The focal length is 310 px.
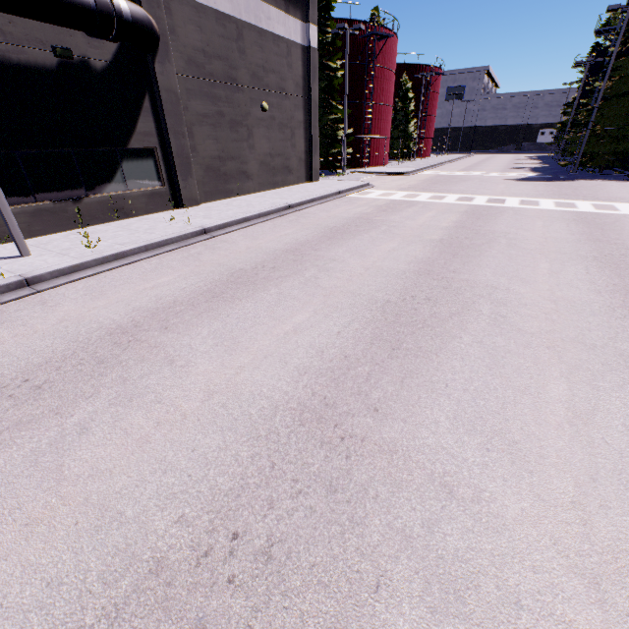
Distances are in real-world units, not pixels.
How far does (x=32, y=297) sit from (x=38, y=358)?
281 centimetres

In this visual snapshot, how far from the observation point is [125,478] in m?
2.94

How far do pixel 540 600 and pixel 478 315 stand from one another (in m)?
4.12

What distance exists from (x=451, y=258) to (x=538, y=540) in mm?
6803

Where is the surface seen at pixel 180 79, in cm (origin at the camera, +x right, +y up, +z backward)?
(-540, 948, -1266)

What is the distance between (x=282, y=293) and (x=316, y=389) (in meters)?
2.98

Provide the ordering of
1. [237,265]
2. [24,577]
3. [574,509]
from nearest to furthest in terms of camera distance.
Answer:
1. [24,577]
2. [574,509]
3. [237,265]

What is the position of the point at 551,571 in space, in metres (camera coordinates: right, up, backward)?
(1.69, -1.83, -2.24)

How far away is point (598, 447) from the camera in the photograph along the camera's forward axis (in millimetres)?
3123

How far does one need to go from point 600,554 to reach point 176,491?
3392 mm

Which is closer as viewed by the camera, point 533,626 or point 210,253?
point 533,626

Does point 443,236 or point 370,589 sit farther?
point 443,236

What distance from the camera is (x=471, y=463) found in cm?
300

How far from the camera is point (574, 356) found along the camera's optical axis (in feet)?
14.5

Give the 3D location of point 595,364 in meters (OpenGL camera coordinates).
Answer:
(3.81, -0.67, -4.27)

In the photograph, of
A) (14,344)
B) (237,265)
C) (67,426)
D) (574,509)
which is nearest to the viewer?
(574,509)

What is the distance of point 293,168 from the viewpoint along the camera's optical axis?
66.5 feet

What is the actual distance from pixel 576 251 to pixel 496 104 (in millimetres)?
80063

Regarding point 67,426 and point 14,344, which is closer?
point 67,426

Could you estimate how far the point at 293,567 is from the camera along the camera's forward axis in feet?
7.52

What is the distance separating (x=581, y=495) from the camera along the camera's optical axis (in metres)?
2.71

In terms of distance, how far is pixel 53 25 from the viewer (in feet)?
28.0

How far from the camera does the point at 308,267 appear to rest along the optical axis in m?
7.79
